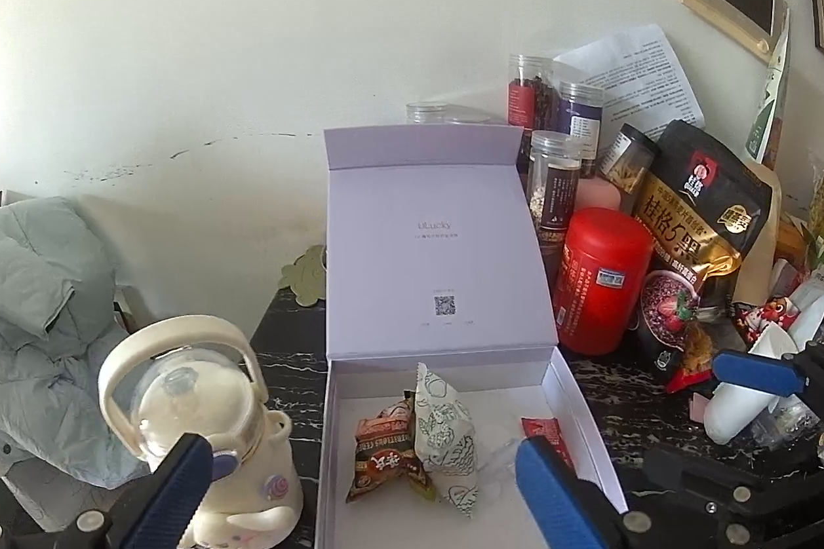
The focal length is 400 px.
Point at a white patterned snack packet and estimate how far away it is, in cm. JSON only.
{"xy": [443, 445], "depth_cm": 26.6}
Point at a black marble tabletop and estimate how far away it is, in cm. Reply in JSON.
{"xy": [286, 372], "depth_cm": 44.6}
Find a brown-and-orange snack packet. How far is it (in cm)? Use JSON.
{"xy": [385, 454], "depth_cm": 29.4}
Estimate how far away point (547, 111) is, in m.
0.426
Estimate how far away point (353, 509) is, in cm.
30.8
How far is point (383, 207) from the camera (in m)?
0.426
